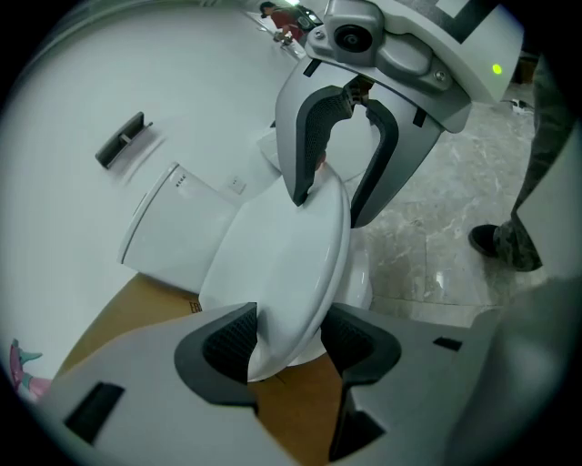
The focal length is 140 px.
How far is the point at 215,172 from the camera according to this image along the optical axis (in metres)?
0.685

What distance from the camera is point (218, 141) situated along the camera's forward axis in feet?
2.229

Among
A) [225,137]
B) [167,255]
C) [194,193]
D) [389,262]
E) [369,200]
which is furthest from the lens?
[225,137]

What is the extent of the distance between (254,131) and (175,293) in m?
1.073

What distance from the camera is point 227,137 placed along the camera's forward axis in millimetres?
716

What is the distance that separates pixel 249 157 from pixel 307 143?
91.0 cm

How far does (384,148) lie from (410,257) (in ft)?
1.859

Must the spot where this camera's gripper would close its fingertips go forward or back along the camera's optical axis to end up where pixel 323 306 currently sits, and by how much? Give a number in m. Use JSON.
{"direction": "back", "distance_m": 0.031}

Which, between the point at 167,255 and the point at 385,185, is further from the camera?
the point at 167,255

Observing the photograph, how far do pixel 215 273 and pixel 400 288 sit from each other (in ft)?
2.089

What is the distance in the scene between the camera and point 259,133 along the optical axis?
2.864 feet

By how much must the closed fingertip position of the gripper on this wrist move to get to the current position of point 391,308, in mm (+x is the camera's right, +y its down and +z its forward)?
(373, 225, 301)

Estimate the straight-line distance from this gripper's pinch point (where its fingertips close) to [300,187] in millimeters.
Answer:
93

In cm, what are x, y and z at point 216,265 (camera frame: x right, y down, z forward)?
(-21.1, 8.7, 36.4)

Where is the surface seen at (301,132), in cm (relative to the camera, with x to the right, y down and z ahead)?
(0.8, -7.2, 8.3)

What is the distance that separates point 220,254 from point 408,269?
66.7 centimetres

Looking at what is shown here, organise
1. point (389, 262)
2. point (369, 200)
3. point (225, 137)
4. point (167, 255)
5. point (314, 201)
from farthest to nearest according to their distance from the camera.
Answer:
point (225, 137)
point (389, 262)
point (167, 255)
point (314, 201)
point (369, 200)

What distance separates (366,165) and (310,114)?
35.23 inches

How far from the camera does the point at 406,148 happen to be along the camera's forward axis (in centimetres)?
6.1

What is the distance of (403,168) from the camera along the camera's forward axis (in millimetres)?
70

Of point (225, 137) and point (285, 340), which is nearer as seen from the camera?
point (285, 340)

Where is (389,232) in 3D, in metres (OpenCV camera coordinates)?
(0.438, -0.012, 0.529)

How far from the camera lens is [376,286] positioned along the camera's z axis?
48.4 centimetres

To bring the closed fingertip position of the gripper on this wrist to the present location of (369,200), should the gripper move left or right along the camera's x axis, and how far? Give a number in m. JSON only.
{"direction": "right", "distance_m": 0.051}

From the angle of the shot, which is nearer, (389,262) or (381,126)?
(381,126)

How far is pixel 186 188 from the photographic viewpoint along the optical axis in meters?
0.386

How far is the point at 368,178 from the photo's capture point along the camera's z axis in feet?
0.277
